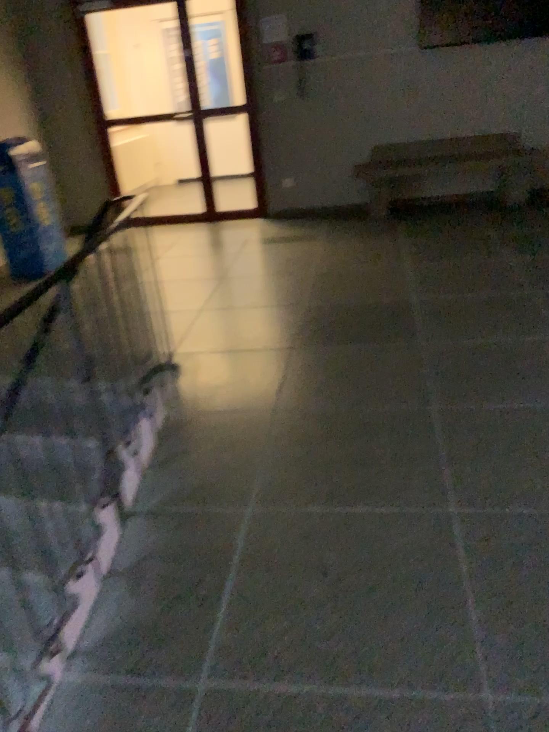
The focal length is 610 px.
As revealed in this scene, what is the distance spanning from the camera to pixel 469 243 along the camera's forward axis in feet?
15.8

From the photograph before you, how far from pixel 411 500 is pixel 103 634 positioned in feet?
3.49

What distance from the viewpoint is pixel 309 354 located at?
3.25m

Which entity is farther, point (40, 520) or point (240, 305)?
point (240, 305)

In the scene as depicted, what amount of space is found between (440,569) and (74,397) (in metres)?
2.20

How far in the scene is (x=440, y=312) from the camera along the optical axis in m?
3.59

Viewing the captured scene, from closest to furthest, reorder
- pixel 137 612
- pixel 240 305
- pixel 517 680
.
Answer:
pixel 517 680 → pixel 137 612 → pixel 240 305

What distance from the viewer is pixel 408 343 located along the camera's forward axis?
128 inches

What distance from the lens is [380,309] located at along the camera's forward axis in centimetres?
374

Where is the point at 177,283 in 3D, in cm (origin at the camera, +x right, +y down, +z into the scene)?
(-73, -57, 467)

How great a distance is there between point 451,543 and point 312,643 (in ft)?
1.83

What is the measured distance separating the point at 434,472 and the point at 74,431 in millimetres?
1848

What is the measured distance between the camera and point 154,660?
162 centimetres

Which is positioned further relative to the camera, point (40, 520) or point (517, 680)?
point (40, 520)

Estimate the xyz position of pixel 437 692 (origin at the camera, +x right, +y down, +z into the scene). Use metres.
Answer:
(0.39, 0.79, 1.45)

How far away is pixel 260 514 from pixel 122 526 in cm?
49

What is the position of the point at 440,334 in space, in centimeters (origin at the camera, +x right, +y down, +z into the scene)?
(90, -13, 331)

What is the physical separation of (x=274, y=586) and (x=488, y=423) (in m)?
1.18

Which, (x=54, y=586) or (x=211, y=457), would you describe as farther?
(x=54, y=586)

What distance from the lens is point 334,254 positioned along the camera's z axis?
4.95m

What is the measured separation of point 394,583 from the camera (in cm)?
177

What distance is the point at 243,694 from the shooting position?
4.92 feet

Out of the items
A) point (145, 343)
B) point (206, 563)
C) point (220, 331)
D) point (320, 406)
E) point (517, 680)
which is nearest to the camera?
point (517, 680)
